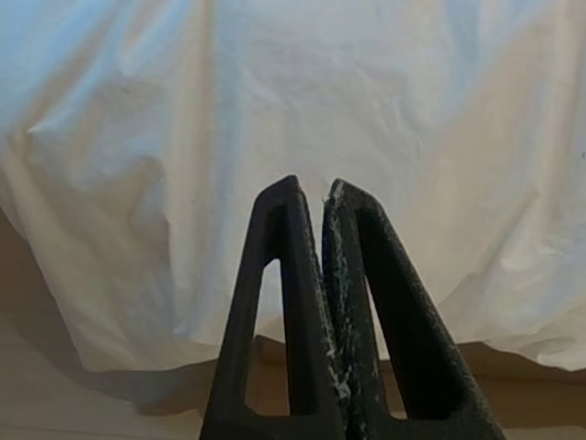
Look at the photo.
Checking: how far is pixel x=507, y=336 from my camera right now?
60.9 centimetres
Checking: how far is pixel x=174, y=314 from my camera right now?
67.0 centimetres
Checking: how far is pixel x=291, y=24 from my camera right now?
58.1 centimetres
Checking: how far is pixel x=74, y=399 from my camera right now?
98.8 centimetres
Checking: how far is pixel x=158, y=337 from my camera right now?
74.2 centimetres
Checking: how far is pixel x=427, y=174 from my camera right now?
57.2 centimetres
